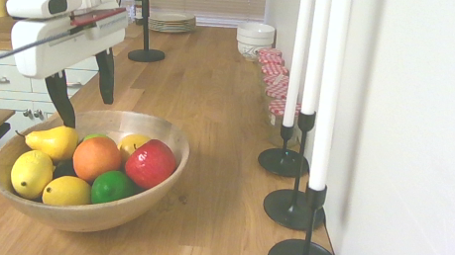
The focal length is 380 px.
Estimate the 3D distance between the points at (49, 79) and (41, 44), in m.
0.07
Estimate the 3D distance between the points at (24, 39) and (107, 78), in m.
0.17
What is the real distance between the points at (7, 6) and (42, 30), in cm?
5.5
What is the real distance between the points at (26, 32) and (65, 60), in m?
0.07
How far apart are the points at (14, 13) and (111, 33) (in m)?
0.16
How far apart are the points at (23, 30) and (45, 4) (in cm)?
4.3
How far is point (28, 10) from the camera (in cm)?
47.5
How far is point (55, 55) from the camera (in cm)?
51.7
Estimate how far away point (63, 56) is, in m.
0.53
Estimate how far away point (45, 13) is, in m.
0.48
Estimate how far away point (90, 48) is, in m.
0.58
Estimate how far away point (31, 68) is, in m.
0.49
